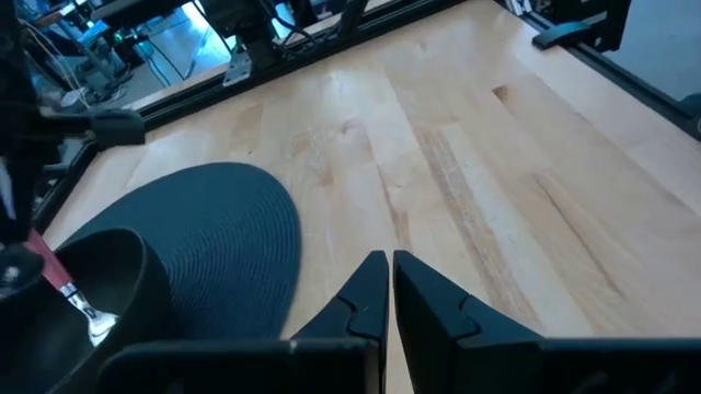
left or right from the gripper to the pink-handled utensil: left
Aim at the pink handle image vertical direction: down
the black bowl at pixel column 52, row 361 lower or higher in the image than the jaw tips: lower
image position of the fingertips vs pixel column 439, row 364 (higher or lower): higher
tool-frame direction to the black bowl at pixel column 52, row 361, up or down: down
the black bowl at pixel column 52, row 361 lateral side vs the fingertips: left
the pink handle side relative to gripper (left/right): left
